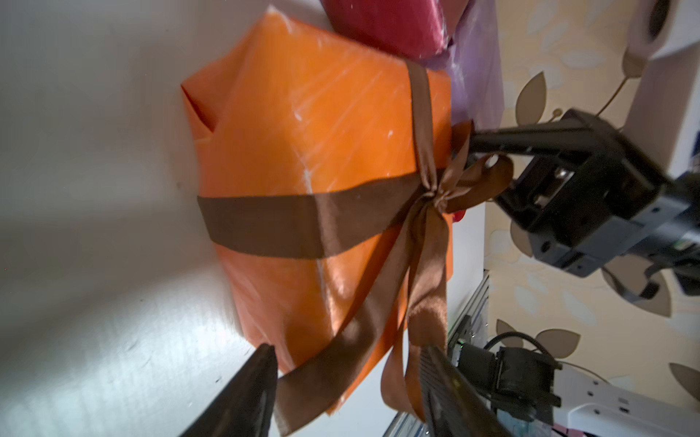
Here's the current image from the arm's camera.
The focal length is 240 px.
Out of pixel x=374, y=401 and pixel x=133, y=223, which is closer in?
Pixel x=133, y=223
Pick the nearer of pixel x=249, y=140 and pixel x=165, y=85.
Pixel x=249, y=140
Give me the depth of pixel x=156, y=402. Say it as you would aloud.
Eleven centimetres
As seen in the photo, which lies farther from the camera: pixel x=159, y=35 or pixel x=567, y=259?
Pixel x=567, y=259
